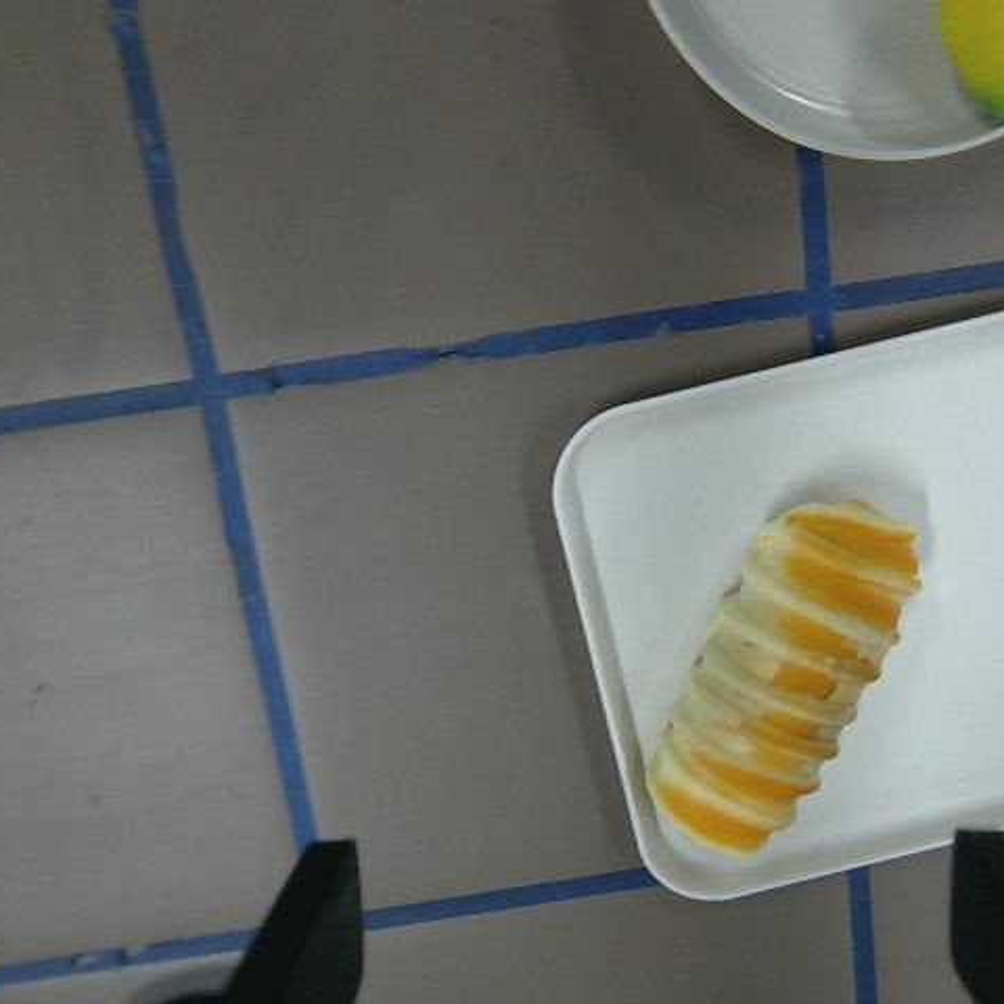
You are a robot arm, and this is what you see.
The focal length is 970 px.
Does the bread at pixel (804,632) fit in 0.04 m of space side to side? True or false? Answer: false
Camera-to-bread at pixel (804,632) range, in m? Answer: Looks like 0.359 m.
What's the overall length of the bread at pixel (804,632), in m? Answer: around 0.145 m
